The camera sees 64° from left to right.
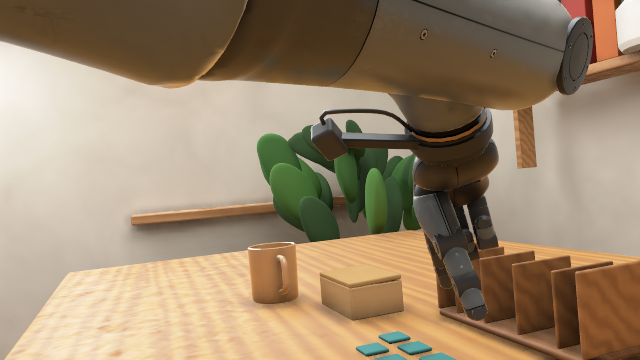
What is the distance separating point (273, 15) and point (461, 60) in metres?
0.106

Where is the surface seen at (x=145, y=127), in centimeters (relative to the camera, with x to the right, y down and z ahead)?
(-88.3, -26.6, 258.6)

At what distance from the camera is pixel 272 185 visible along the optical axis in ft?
7.035

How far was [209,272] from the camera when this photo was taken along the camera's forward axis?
4.360 ft

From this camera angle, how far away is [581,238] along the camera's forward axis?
7.627 feet

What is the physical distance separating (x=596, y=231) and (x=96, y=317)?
2.092m

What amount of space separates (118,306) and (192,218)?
5.165ft

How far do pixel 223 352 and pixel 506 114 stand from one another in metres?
2.400

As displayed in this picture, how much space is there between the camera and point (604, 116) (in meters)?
2.169

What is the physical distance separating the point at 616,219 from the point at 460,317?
178.6cm

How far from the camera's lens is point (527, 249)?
1296mm

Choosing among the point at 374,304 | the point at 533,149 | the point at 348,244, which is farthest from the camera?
the point at 533,149

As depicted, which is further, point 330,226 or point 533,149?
point 533,149

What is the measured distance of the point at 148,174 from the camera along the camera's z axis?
2584mm

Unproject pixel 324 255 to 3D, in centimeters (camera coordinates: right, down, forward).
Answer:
(1.3, 21.7, 147.0)

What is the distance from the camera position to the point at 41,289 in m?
2.398

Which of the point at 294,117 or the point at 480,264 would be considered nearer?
the point at 480,264

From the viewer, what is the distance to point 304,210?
2027mm

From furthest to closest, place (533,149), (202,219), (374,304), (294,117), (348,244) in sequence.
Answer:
(294,117)
(202,219)
(533,149)
(348,244)
(374,304)

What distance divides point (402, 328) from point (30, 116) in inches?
90.58

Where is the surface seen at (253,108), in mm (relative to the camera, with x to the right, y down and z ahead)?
(-363, -390, 2788)

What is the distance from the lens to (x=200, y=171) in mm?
2677
